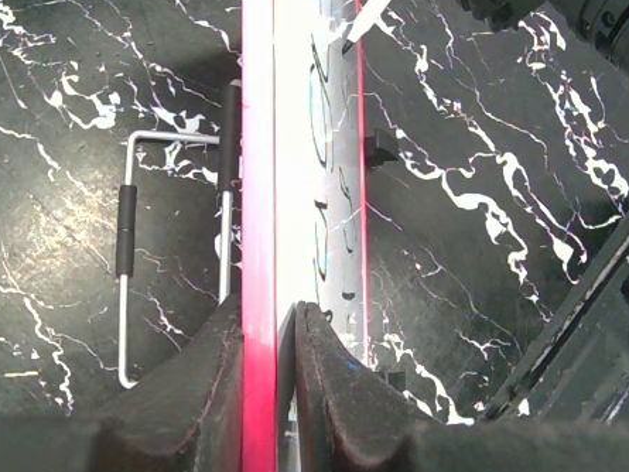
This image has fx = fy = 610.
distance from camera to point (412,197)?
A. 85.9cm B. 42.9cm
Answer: B.
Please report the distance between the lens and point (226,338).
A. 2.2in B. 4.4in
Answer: B.
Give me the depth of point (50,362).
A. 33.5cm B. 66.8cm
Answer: A.
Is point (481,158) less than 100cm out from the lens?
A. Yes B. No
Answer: A.
